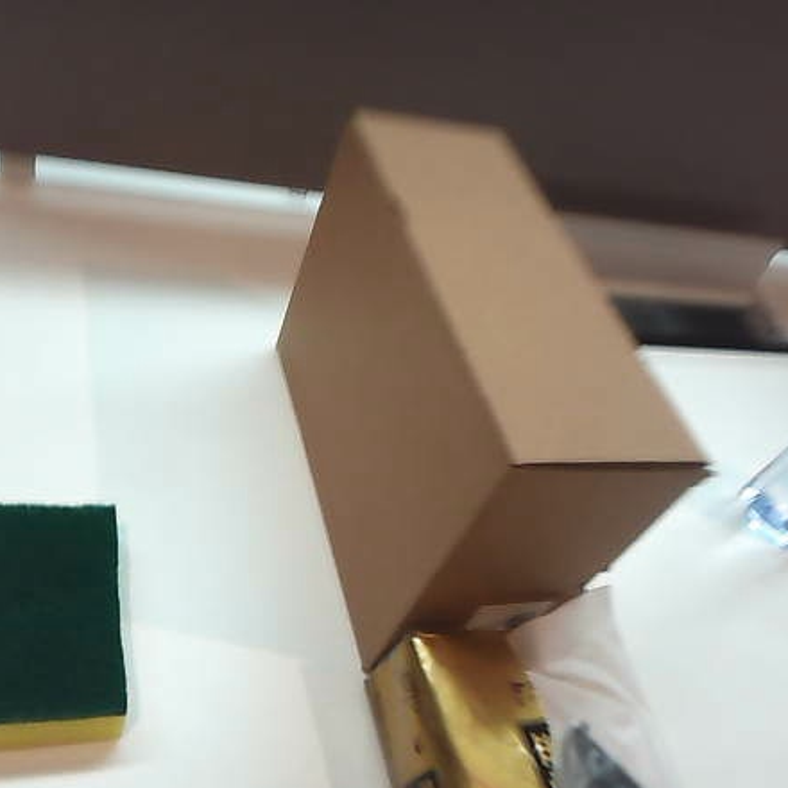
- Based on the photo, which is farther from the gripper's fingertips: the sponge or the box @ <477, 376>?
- the sponge
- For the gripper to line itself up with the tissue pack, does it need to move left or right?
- right
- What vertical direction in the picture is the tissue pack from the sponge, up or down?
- down
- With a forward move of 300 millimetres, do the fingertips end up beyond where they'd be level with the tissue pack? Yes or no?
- yes
